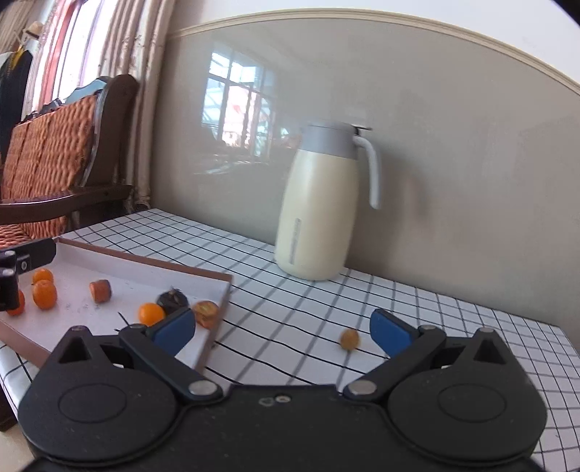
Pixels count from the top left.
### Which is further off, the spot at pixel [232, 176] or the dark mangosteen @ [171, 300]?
The spot at pixel [232, 176] is deeper.

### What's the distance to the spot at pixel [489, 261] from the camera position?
Roughly 460 millimetres.

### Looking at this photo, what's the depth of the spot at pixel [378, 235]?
Close to 551 millimetres.

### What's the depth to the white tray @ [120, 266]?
Estimated at 365 millimetres.

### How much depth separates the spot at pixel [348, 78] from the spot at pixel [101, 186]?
My estimate is 142 millimetres.

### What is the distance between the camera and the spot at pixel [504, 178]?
Somewhere near 406 millimetres.

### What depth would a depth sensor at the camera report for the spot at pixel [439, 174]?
It's about 467 millimetres away.

